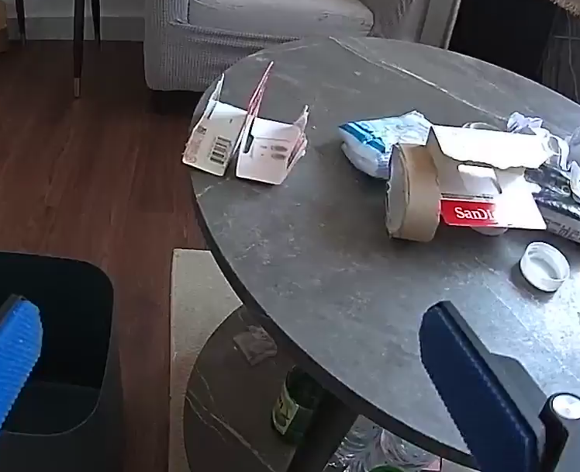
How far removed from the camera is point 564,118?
441 mm

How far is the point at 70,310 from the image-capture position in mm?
554

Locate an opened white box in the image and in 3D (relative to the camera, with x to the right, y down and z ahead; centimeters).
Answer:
(246, 144), at (-2.5, -5.4, 27.8)

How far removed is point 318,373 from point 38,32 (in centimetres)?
182.8

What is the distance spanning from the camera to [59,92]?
1.281m

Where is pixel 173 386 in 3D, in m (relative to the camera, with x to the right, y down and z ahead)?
(-0.175, 0.239, 0.707)

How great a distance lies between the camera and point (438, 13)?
1.579 metres

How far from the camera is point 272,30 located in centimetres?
107.9

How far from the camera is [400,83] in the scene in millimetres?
417

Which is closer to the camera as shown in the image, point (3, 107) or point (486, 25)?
point (3, 107)

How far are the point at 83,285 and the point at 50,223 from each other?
0.468m

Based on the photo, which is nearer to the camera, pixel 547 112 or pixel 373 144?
pixel 373 144

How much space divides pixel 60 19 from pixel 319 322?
1.765m

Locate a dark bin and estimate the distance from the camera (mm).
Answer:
(68,454), 391 mm

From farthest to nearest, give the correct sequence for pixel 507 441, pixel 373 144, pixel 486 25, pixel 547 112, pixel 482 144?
pixel 486 25 > pixel 547 112 > pixel 373 144 > pixel 482 144 > pixel 507 441

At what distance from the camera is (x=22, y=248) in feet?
2.742

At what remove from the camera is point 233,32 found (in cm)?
106.3

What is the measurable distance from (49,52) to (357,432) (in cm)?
161.5

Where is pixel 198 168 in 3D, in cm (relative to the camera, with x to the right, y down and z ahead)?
(-5.2, -3.8, 27.0)
